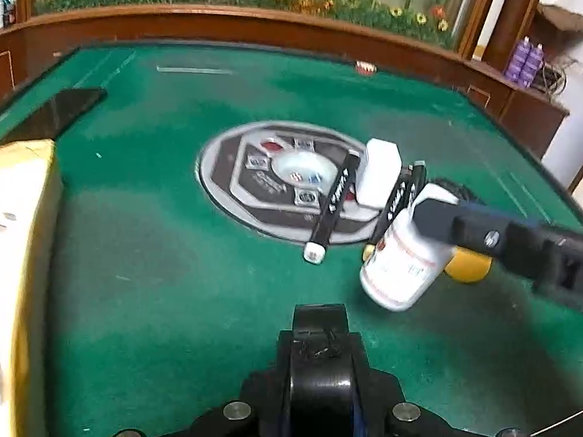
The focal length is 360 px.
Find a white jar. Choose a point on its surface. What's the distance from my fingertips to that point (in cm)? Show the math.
Where the fingertips would meet: pixel (316, 341), depth ≈ 13.1 cm
White jar: pixel (404, 263), depth ≈ 17.6 cm
Forward = object depth − fingertip depth = 17.6 − 13.1 = 4.5 cm
Right of the fingertips ≈ 4.4 cm
Down from the fingertips ≈ -2.7 cm
Total distance = √(forward² + right² + down²) = √(4.5² + 4.4² + (-2.7)²) = 6.8 cm
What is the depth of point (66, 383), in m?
0.143
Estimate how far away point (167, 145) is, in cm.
30.9
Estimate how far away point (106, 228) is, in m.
0.222
